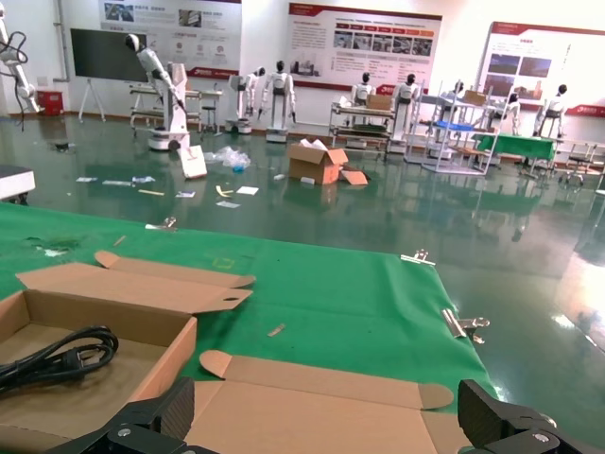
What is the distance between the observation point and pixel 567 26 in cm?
622.7

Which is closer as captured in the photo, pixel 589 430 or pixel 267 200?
pixel 589 430

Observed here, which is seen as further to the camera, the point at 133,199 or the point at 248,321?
the point at 133,199

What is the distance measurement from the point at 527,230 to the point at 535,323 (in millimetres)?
1994

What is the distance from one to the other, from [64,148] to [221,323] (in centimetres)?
562.4

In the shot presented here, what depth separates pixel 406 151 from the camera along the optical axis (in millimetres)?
7004

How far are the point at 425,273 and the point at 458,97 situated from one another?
6.70 m

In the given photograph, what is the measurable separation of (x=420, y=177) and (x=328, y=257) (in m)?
5.08

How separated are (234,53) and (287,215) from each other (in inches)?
198.64

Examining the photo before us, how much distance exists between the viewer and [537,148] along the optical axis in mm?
6320

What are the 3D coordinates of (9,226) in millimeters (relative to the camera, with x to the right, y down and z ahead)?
(-641, -7, 796)

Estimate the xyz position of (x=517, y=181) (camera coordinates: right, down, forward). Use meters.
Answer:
(3.429, -0.779, 5.918)

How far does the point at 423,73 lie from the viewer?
6.88m

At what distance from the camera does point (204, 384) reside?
42.4 cm

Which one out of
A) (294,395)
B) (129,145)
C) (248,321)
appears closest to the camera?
(294,395)

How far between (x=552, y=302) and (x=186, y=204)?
2952mm

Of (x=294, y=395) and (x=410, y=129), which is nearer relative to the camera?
(x=294, y=395)

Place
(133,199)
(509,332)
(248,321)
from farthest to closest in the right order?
(133,199) > (509,332) > (248,321)

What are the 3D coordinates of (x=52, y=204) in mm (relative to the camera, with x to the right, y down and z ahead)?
(-2142, -211, 3116)

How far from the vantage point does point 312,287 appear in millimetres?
677

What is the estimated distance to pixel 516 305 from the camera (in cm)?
230.7

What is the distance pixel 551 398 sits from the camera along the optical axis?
1.55m

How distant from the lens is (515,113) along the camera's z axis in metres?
6.62
